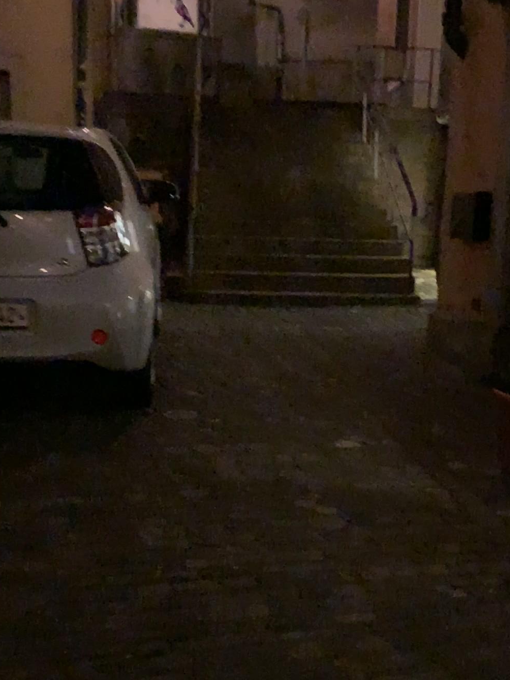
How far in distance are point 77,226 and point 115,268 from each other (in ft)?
0.88

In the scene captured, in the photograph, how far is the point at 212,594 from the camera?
2.46 metres

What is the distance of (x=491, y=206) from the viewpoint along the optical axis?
496cm

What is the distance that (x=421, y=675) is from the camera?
2.07 m

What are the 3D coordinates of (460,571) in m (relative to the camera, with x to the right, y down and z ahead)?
(0.67, 0.75, 2.61)

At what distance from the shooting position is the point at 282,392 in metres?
4.50

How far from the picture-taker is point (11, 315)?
12.7ft

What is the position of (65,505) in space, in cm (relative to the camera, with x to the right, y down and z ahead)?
(-71, 62, 307)

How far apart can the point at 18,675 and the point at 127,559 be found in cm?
65

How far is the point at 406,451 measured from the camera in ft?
12.1

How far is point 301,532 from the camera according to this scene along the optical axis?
2.87 meters

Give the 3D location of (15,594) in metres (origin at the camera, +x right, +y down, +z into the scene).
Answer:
(-0.72, 0.76, 2.45)

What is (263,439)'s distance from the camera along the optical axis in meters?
3.78

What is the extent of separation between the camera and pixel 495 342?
487 cm
